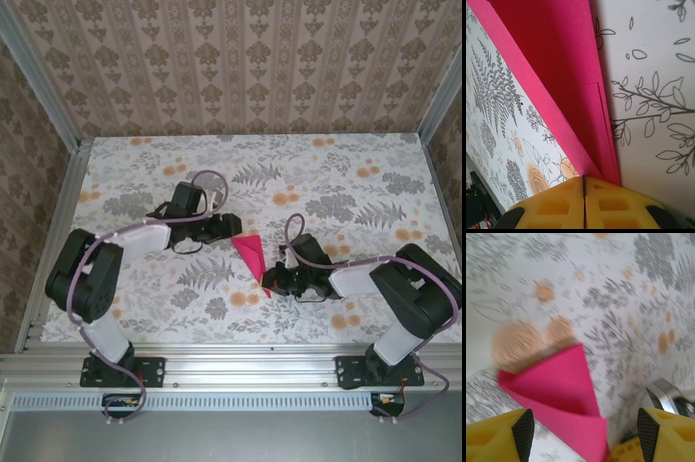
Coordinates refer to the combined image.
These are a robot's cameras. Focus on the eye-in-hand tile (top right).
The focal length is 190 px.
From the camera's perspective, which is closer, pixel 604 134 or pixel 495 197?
pixel 604 134

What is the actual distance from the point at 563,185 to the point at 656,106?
0.165ft

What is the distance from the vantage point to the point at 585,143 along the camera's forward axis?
0.082 m

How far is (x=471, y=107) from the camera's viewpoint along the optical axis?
11.27 inches

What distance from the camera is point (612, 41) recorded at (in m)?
0.064

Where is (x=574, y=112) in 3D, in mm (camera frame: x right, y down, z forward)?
(-3, -1, 80)

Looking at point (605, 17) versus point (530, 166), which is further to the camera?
point (530, 166)

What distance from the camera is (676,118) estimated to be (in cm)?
5.4

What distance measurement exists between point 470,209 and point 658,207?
0.415 m

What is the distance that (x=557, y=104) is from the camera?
0.082m

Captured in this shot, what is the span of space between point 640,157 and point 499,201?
308 mm

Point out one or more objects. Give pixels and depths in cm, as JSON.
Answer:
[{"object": "paper plane", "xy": [557, 71], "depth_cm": 7.7}]

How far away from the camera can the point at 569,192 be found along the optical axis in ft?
0.239

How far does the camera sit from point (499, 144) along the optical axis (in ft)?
0.693

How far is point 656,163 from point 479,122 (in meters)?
0.264

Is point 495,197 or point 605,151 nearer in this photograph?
point 605,151

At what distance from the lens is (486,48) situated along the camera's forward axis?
165 mm

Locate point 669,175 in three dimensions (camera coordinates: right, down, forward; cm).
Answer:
(2.9, 2.0, 6.0)
